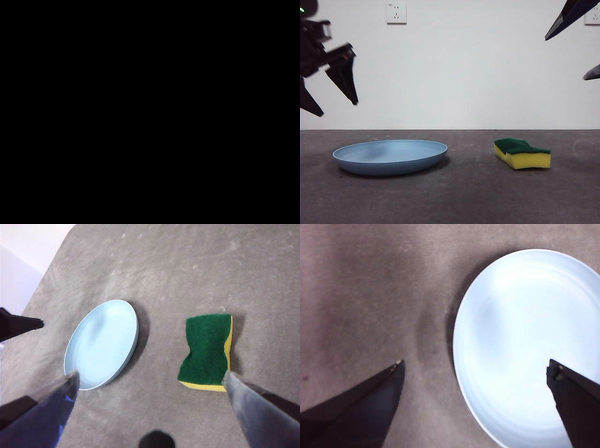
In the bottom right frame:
fingertips—the plate at (542, 345) distance? [centimeters] -> 14.7
